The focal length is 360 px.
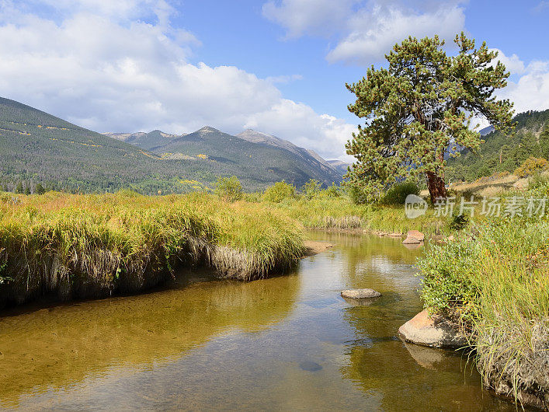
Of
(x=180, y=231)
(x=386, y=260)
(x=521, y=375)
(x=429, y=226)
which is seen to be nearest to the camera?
(x=521, y=375)

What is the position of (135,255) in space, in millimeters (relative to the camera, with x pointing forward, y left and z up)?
(10959, 4263, -1514)

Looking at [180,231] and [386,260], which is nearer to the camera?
[180,231]

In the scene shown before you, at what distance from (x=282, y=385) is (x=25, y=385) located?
4.18 meters

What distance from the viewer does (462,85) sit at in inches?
1118

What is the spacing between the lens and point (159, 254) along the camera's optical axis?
39.2 ft

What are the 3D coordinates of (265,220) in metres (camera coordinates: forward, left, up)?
(15.39, 0.37, -0.62)

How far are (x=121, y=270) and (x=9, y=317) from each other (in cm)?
289

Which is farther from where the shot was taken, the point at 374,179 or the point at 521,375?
the point at 374,179

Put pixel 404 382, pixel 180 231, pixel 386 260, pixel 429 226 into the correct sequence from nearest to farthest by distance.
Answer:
pixel 404 382 < pixel 180 231 < pixel 386 260 < pixel 429 226

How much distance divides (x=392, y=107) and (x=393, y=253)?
42.6 feet

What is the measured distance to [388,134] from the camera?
30841 millimetres

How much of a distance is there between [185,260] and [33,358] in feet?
22.4

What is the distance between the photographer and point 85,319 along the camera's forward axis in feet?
29.3

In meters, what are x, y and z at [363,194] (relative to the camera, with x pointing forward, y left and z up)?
(33.63, -8.19, 1.03)

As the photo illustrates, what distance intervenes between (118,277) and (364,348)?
23.6ft

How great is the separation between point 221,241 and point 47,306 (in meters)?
5.81

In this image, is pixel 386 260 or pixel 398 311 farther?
pixel 386 260

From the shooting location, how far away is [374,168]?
29.7 metres

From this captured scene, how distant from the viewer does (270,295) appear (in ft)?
39.0

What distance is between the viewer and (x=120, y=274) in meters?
10.9

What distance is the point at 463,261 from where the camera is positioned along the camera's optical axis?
272 inches

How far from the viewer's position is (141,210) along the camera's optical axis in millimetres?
12150
